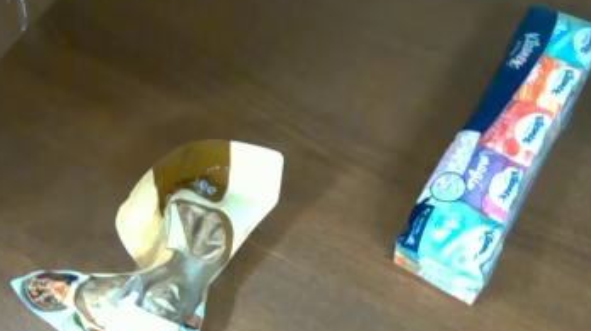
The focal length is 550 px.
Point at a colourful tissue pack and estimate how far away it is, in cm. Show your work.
Pixel: (466, 211)
Edge pixels: (463, 129), (539, 167)
Span in the image = √((539 − 463)² + (167 − 129)²) = 85 px
Physical span ≈ 6.6 cm
Distance from the camera = focal length × physical span ÷ span in the image = 550 × 6.6 ÷ 85 = 42.7 cm
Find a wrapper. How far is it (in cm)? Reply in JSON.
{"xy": [126, 314], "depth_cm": 40.7}
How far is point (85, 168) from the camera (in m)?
0.51
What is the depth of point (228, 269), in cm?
46.4
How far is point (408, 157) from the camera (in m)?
0.50
